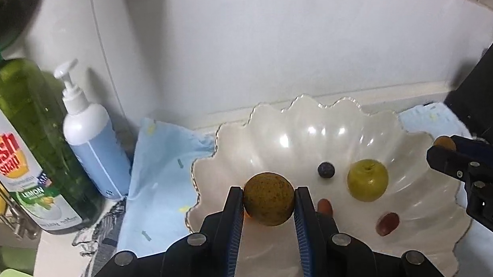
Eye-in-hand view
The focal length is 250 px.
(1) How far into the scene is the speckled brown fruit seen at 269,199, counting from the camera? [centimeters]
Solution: 10.9
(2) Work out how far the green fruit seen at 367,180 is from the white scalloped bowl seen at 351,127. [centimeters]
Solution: 9.5
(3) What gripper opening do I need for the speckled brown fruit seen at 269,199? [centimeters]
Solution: 2.4
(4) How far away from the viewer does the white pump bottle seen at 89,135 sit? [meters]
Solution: 0.207
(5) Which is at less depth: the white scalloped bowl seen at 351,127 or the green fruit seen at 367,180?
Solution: green fruit
